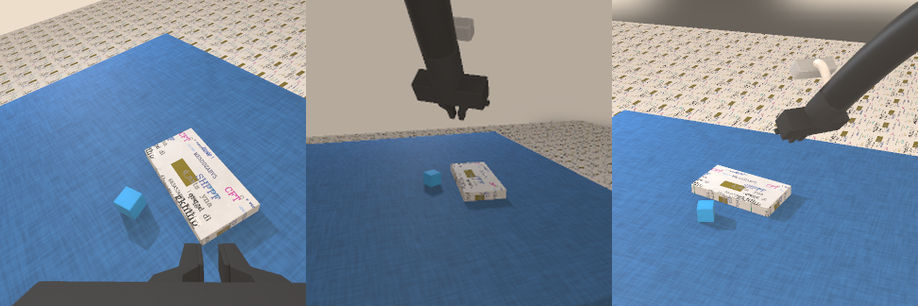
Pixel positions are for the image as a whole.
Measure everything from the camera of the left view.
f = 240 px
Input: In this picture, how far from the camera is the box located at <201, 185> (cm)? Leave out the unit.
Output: 35
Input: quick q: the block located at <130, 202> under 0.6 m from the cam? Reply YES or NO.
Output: YES.
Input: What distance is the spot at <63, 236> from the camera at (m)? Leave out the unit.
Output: 0.37
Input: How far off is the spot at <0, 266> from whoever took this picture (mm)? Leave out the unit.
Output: 365
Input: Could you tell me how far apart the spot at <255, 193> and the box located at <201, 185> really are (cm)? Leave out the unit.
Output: 9
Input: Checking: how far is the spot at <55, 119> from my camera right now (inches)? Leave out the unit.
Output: 23
